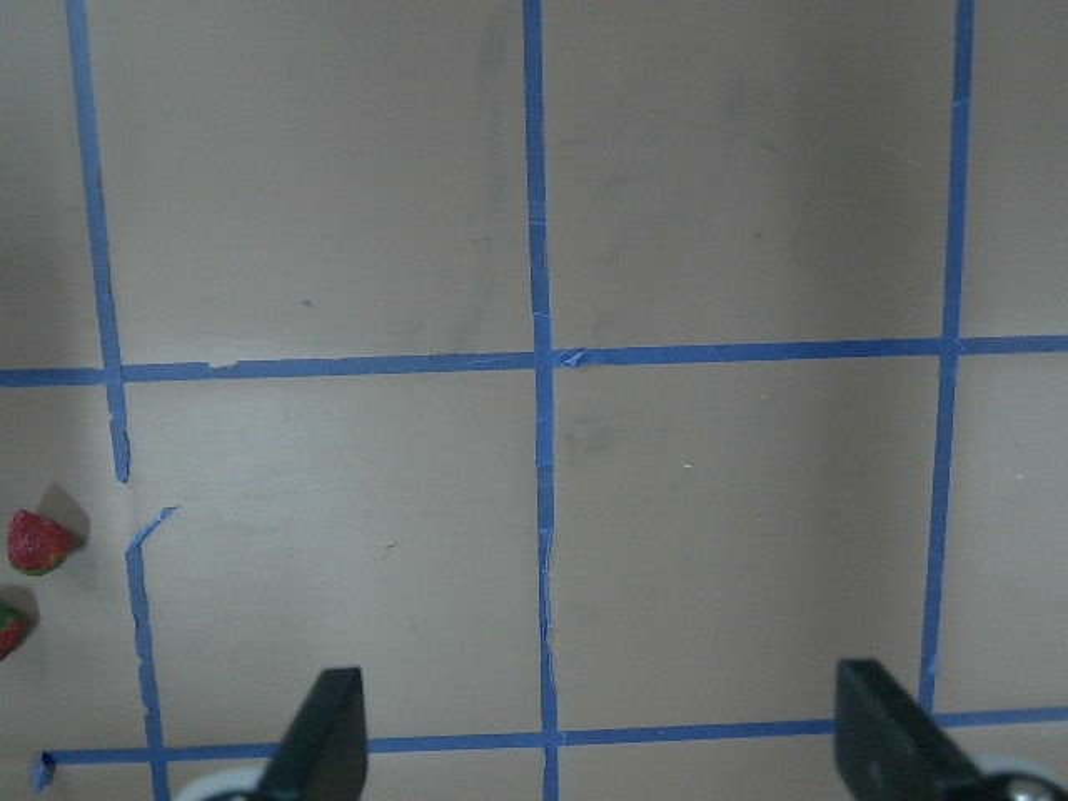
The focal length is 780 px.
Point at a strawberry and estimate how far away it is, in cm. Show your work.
Pixel: (39, 543)
Opposite edges: (27, 572), (47, 517)
Size in the image = √((47 - 27)² + (572 - 517)²) = 59 px
True size ≈ 3.1 cm
Depth = focal length × true size / size in the image = 780 × 3.1 / 59 = 41.0 cm
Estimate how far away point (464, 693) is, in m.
0.473
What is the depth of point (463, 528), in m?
0.456
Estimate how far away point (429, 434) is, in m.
0.447
